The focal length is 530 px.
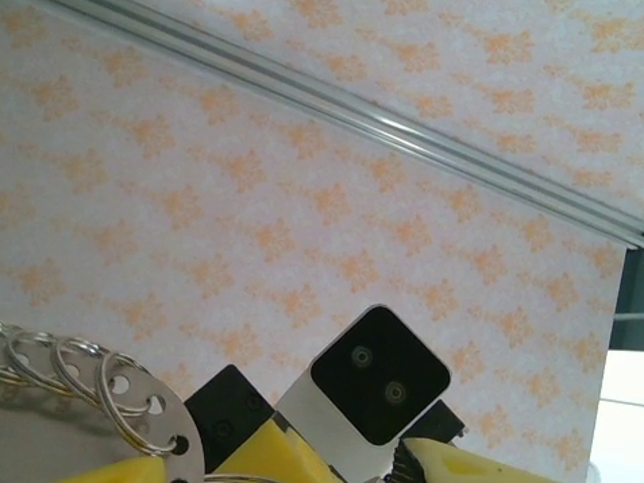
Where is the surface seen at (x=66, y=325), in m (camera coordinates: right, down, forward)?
(-0.297, 0.098, 0.588)

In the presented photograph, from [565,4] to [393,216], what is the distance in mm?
325

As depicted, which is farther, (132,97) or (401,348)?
(132,97)

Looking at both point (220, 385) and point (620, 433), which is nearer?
point (220, 385)

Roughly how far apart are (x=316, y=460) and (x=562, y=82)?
550 mm

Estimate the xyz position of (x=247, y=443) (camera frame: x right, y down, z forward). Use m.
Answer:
(-0.019, 0.052, 0.133)

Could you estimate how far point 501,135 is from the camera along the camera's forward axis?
2.332ft

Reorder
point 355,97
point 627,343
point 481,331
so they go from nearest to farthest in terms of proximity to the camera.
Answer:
point 355,97, point 481,331, point 627,343

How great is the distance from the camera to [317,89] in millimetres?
697

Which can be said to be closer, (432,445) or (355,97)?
(432,445)

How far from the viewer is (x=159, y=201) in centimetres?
64.3

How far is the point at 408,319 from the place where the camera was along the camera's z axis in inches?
28.53

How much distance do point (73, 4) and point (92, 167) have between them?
7.67 inches

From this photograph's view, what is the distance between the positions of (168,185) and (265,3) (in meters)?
0.237

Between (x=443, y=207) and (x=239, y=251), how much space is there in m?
0.297

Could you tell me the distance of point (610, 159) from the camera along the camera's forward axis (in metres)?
0.698

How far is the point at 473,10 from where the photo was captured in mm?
520

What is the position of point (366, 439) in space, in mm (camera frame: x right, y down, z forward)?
(16, 73, 195)

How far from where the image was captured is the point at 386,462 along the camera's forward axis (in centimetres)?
20.0

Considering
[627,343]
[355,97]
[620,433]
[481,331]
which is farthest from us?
[627,343]

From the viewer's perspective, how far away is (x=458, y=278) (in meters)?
0.757

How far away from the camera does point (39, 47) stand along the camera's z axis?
622mm

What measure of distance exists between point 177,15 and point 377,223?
0.364 meters
